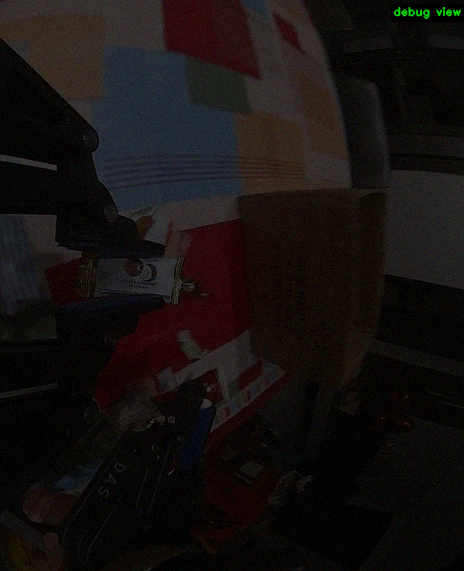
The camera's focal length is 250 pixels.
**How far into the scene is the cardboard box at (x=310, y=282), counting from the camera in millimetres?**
251 millimetres

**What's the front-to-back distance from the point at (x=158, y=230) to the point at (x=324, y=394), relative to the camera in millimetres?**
2095 millimetres

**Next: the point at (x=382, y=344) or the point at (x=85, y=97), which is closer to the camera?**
the point at (x=85, y=97)

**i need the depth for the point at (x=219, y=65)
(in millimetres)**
224 millimetres

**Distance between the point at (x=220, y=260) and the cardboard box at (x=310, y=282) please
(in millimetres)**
109 millimetres

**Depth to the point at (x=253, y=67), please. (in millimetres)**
264 millimetres

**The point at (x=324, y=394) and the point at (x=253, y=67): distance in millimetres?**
2695 millimetres

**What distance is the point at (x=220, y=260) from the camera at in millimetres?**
292 millimetres

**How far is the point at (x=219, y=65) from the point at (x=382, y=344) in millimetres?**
2821 millimetres

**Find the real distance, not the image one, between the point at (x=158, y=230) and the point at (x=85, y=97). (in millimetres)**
148 millimetres

